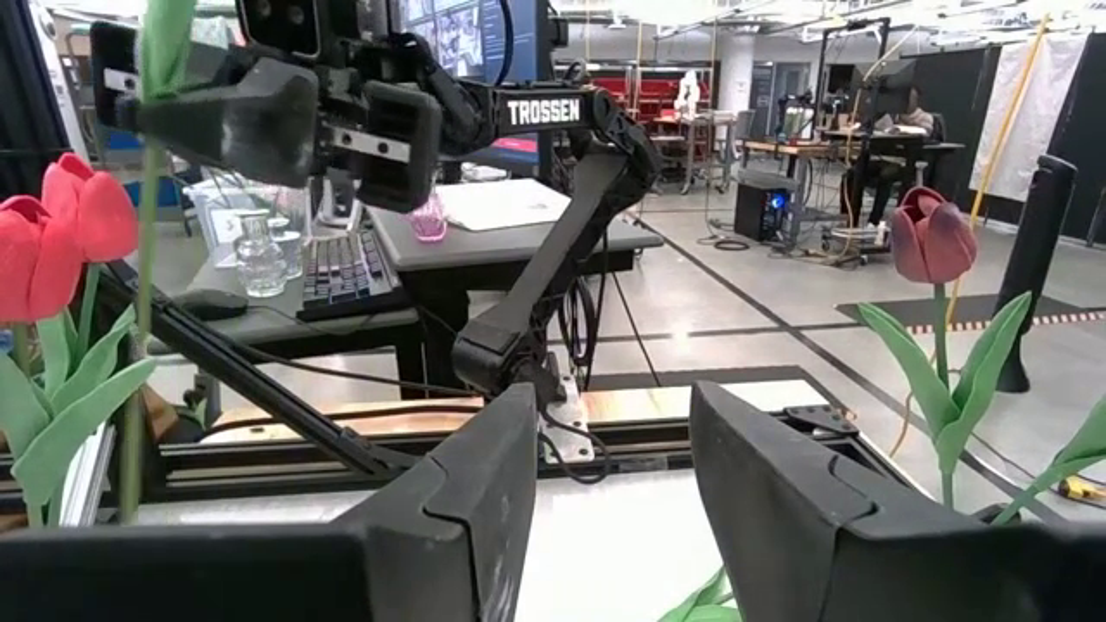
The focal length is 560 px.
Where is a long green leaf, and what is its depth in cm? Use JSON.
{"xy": [97, 365], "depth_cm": 26.1}
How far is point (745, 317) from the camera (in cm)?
342.8
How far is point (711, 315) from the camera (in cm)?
347.4
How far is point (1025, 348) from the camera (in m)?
2.910
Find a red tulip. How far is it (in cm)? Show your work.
Pixel: (935, 249)
Edges: (897, 209), (962, 274)
Size in pixels = √((962 - 897)² + (274 - 209)²) = 92 px
Actual size ≈ 4.3 cm
Depth = focal length × actual size / size in pixels = 560 × 4.3 / 92 = 26.2 cm
